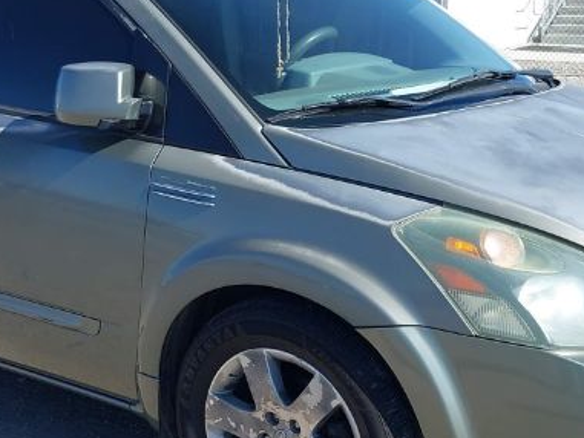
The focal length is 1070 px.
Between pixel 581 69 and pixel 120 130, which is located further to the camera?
pixel 581 69

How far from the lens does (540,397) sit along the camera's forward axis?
2.62 meters

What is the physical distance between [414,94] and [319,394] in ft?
3.61

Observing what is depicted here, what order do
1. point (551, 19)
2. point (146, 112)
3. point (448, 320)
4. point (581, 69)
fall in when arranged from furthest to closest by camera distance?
1. point (551, 19)
2. point (581, 69)
3. point (146, 112)
4. point (448, 320)

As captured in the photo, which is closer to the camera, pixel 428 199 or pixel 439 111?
pixel 428 199

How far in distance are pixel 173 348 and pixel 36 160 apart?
772mm

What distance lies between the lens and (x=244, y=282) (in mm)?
2943

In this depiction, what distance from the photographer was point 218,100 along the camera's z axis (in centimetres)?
314

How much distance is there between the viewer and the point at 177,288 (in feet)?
10.1

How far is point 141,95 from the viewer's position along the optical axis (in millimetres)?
3254

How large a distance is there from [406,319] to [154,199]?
34.5 inches

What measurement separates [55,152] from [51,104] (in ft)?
0.59

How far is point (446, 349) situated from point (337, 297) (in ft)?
1.00

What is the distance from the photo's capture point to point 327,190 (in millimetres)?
2894

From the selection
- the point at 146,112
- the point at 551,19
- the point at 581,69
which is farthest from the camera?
the point at 551,19

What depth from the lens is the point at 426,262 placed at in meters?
2.72

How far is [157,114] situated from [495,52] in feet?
5.32

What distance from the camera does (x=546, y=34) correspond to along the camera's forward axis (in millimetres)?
22095

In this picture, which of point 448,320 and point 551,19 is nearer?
point 448,320

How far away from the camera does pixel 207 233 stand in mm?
3026

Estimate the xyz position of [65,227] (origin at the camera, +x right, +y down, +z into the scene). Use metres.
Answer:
(-0.71, 0.03, 3.32)

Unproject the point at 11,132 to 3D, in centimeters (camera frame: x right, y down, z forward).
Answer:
(-92, -29, 346)

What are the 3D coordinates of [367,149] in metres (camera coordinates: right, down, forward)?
(0.20, -0.19, 2.95)
